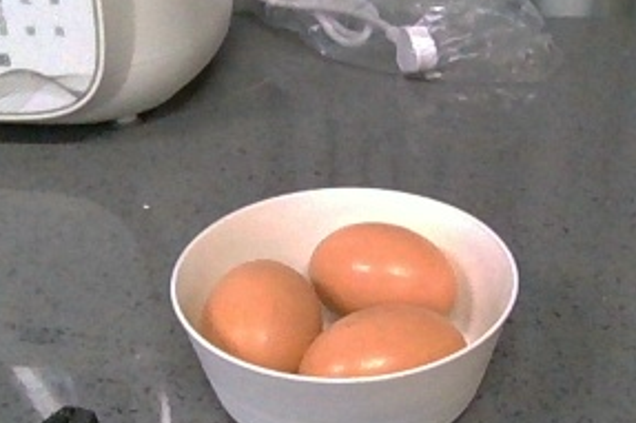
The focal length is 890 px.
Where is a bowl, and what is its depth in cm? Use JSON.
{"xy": [298, 413], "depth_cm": 26.9}
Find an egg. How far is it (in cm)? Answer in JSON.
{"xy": [260, 317], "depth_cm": 29.3}
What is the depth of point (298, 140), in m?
0.509
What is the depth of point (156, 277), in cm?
38.7
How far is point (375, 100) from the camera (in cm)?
56.4
